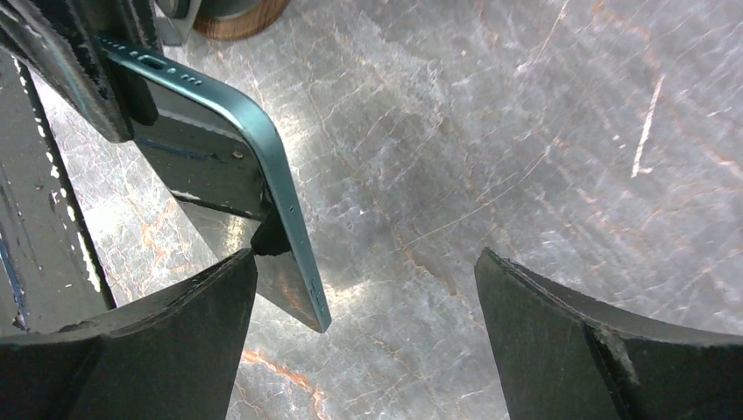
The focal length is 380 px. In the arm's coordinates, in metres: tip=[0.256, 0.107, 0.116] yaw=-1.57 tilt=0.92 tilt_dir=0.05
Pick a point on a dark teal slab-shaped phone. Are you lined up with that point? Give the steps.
Dark teal slab-shaped phone: at (280, 200)
Spot straight below the gripper: (377, 241)
Gap right in the picture ≈ -0.019 m
Gap up in the picture ≈ 0.018 m
Picture right, in the arm's axes = (cos(yaw), sin(yaw)) = (cos(-1.57), sin(-1.57)) = (0.001, -1.000)
Picture up, in the arm's axes = (-sin(yaw), cos(yaw)) = (1.000, 0.001)
Move = gap right × picture right + gap up × picture up = -0.019 × (0.001, -1.000) + 0.018 × (1.000, 0.001) = (0.018, 0.019) m
Goal = tip + move = (0.256, 0.107) + (0.018, 0.019) = (0.274, 0.126) m
Length of the move = √(0.018² + 0.019²) = 0.026 m
Lined up (within 0.02 m)? 0.026 ≥ 0.02, so no
